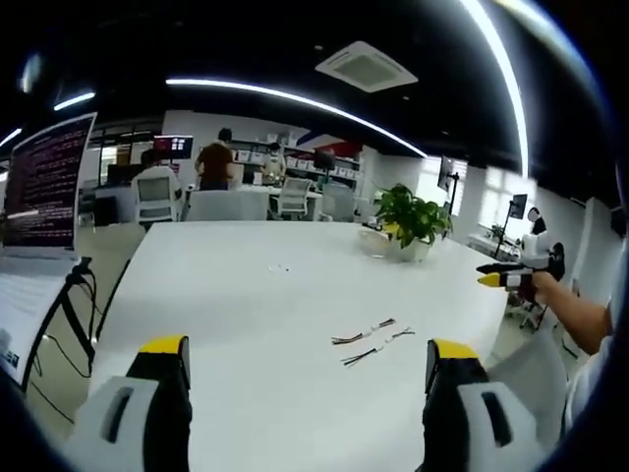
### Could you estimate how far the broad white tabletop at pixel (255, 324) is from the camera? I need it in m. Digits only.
0.38

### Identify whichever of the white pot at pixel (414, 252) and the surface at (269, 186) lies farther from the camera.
surface at (269, 186)

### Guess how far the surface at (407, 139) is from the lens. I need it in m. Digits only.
4.88

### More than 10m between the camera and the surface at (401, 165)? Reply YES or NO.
NO

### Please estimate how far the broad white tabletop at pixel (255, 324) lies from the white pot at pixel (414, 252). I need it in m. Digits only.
0.74

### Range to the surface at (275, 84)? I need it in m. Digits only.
3.01

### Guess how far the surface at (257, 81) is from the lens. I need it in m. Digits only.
2.87

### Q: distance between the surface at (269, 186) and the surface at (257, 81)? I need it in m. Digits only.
2.19

